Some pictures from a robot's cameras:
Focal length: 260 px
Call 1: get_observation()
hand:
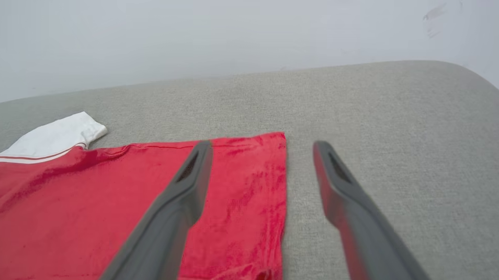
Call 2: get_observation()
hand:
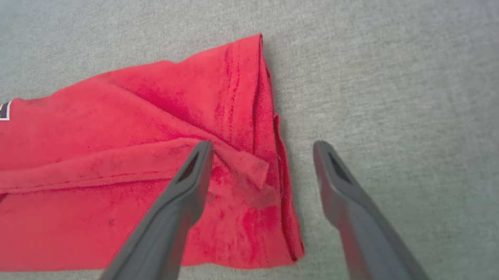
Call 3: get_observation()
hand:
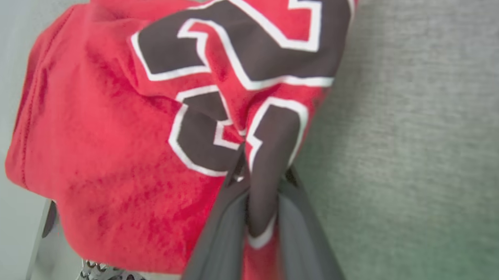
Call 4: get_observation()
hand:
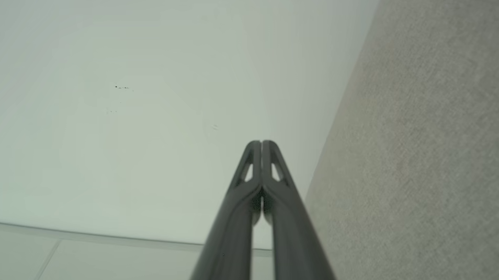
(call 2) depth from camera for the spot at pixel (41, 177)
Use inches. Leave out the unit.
7.2
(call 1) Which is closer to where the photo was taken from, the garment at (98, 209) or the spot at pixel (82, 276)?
spot at pixel (82, 276)
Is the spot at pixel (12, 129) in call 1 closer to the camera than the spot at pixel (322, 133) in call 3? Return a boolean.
False
